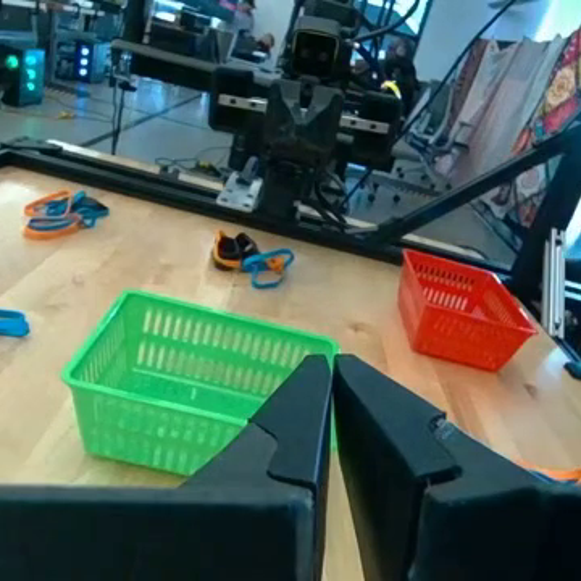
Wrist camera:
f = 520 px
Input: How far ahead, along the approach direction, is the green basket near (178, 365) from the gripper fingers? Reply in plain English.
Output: Along where the gripper points, the separation between its tips and the green basket near (178, 365) is 23.3 cm.
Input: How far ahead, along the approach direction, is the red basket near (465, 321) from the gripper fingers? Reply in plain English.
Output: Along where the gripper points, the separation between its tips and the red basket near (465, 321) is 34.7 cm.
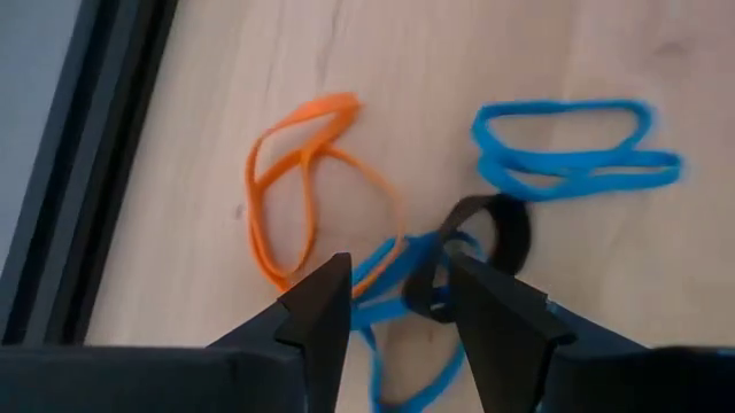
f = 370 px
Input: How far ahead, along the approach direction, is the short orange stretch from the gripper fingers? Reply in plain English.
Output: Along where the gripper points, the separation between its tips and the short orange stretch is 4.2 cm.
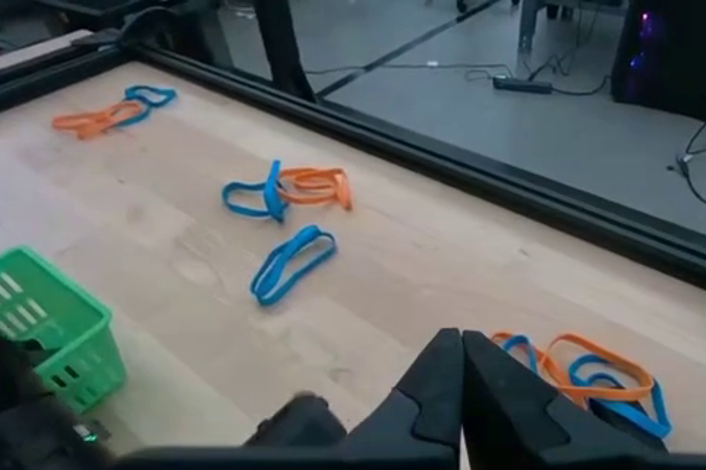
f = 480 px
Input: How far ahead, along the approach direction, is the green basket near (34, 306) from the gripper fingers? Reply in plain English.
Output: Along where the gripper points, the separation between its tips and the green basket is 19.0 cm.
